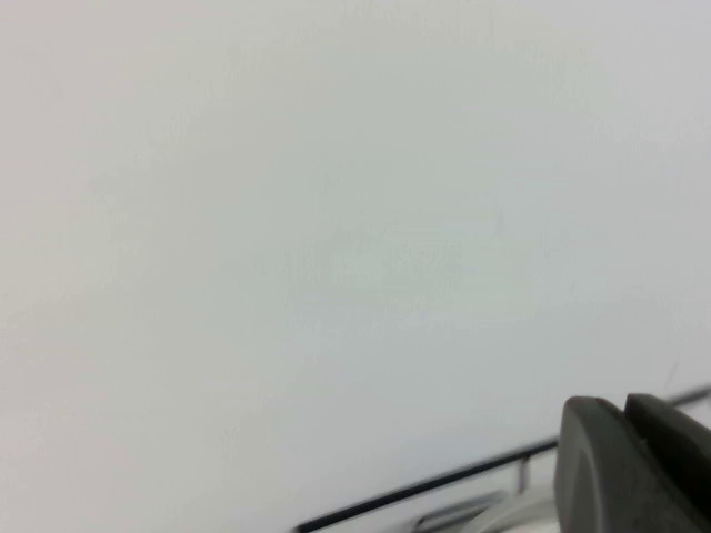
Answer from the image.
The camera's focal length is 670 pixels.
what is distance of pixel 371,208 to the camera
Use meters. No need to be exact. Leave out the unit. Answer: 0.44
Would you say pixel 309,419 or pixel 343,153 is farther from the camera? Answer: pixel 309,419
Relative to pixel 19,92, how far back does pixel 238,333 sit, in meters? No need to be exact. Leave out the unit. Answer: 0.11
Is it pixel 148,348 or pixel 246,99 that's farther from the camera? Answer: pixel 148,348
